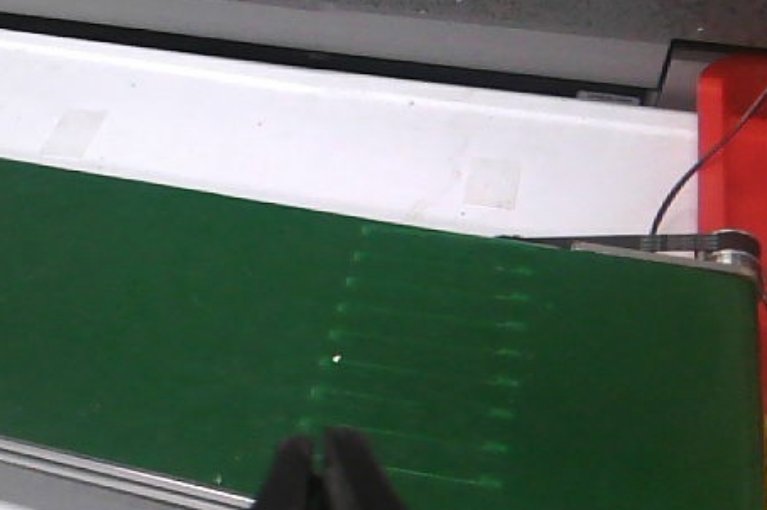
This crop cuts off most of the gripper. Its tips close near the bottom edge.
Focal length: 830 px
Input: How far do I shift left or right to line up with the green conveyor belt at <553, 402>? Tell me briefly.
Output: Maybe 9 centimeters to the right.
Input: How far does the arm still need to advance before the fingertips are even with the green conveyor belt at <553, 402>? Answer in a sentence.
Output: The green conveyor belt at <553, 402> is 19 centimeters ahead.
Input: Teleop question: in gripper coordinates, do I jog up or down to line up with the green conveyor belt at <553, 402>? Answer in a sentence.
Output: For pointing at the green conveyor belt at <553, 402>, the required vertical shift in the gripper frame is down.
